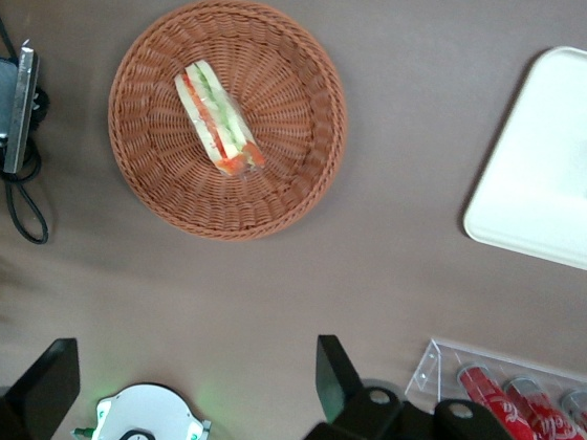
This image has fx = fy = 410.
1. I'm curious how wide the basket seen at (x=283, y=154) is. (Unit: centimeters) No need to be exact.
approx. 29 cm
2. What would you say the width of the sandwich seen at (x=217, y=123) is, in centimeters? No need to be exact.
approx. 5 cm
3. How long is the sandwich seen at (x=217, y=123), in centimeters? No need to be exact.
approx. 15 cm
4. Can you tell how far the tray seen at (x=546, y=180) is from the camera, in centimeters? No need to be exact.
approx. 55 cm
